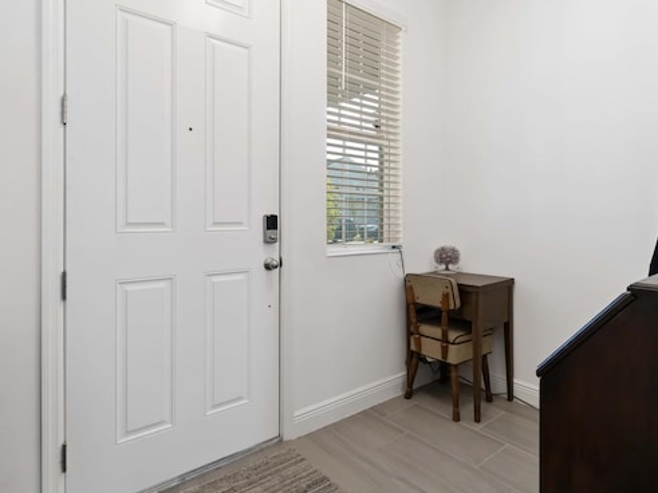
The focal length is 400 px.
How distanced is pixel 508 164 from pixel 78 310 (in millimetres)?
2463

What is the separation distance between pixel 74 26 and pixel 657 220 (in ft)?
8.96

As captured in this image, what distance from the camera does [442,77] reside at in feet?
9.47

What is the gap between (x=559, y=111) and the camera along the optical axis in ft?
7.60

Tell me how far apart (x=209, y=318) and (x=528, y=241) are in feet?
6.37

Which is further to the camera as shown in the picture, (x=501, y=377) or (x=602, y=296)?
(x=501, y=377)

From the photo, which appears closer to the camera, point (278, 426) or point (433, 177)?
point (278, 426)

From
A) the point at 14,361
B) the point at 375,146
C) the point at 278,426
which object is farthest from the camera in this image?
the point at 375,146

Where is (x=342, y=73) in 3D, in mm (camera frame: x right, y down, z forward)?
(82, -1034, 2366)

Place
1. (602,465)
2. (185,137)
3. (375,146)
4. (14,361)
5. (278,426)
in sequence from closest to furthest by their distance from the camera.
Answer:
(602,465)
(14,361)
(185,137)
(278,426)
(375,146)

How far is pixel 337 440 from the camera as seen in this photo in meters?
2.16

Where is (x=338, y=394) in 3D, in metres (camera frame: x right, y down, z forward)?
(0.06, 0.86, 2.37)

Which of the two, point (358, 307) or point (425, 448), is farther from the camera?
point (358, 307)

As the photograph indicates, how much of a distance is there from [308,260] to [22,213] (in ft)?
4.09

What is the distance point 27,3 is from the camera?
4.68 feet

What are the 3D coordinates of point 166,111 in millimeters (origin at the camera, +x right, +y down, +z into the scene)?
(-690, -577, 1730)

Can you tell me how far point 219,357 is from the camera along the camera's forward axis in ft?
6.29

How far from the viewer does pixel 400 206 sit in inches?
104

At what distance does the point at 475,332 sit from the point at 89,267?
6.48ft

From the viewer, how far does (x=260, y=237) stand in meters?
2.03

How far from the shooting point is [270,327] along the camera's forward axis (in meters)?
2.09

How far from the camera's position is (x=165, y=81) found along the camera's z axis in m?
1.72

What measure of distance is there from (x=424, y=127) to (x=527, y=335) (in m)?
1.53
